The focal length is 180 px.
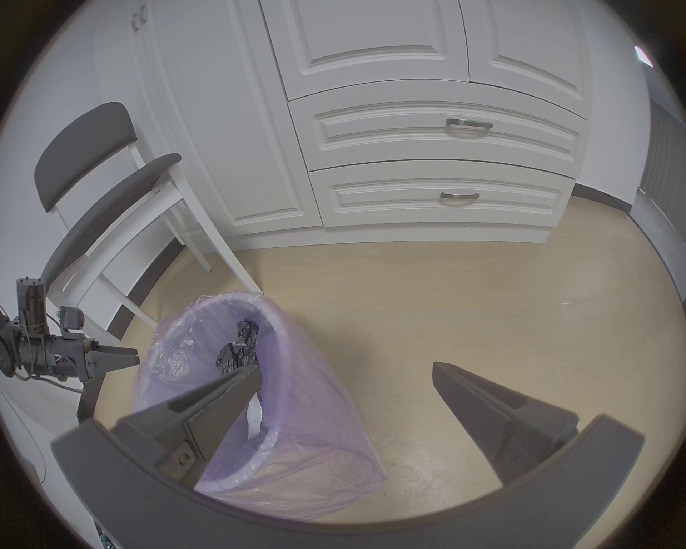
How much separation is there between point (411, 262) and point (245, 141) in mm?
573

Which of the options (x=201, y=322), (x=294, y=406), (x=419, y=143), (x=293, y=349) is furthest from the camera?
(x=419, y=143)

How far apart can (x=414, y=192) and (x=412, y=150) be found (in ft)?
0.363

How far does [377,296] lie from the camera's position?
469 mm

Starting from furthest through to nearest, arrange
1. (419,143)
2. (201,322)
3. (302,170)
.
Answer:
(302,170) → (419,143) → (201,322)

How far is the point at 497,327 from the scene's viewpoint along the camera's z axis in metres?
0.338

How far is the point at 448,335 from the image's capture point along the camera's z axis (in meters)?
0.360

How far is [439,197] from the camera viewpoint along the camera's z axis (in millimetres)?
441

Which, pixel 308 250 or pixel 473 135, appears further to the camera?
pixel 308 250

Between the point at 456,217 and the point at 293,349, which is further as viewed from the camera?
the point at 456,217

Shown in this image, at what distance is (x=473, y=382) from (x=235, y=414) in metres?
0.103

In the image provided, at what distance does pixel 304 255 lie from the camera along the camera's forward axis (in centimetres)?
64.3

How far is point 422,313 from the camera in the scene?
16.08 inches

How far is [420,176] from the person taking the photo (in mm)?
409

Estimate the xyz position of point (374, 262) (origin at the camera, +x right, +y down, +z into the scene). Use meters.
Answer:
(0.096, -0.039, 0.554)

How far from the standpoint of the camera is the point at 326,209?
53.2 cm

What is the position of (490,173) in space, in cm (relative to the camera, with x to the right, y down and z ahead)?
(37.1, -25.5, 35.5)

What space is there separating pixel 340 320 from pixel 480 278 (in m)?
0.390

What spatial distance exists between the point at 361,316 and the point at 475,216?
43.1cm

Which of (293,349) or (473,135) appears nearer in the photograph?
(293,349)

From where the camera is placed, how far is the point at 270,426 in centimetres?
11.2

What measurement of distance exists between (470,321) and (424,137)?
16.91 inches

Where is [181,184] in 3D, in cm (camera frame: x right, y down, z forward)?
(-32.4, -18.1, 27.5)
